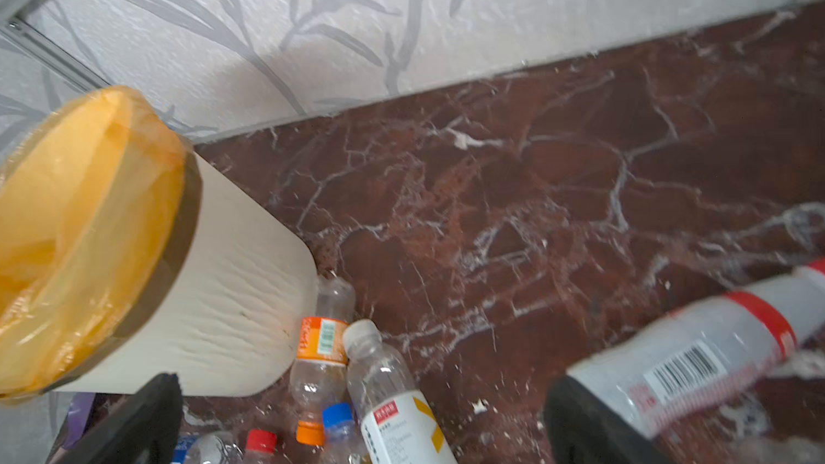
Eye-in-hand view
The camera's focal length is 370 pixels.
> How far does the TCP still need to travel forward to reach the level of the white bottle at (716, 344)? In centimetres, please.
11.8 cm.
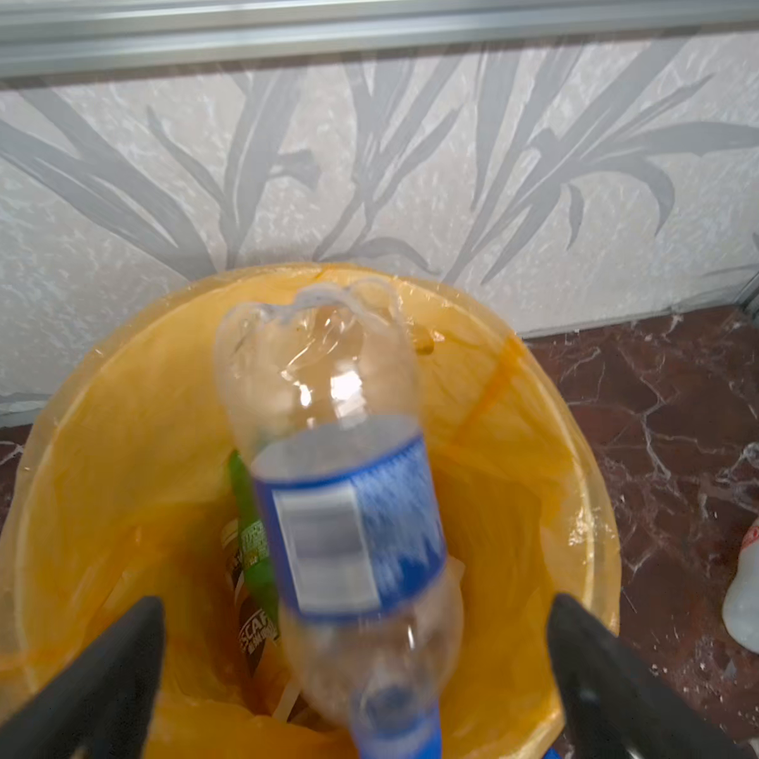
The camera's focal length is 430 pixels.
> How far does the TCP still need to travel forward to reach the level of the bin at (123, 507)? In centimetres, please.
13.2 cm.
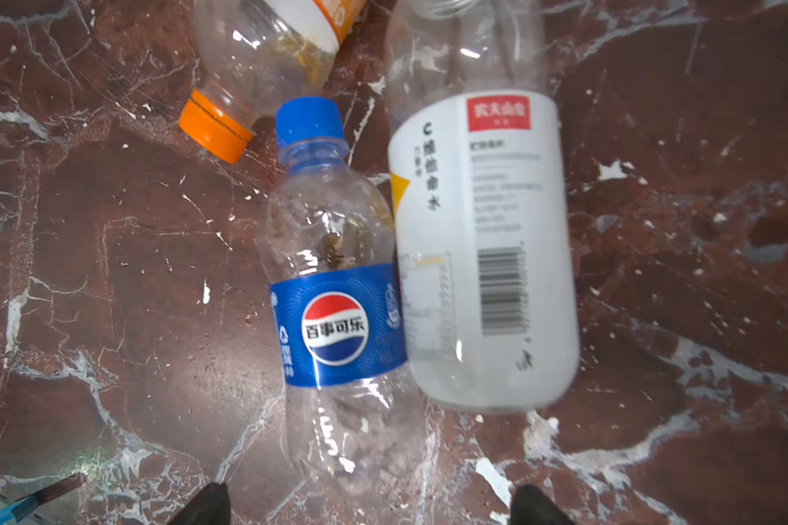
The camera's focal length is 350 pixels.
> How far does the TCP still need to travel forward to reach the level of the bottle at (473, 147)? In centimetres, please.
6.4 cm.
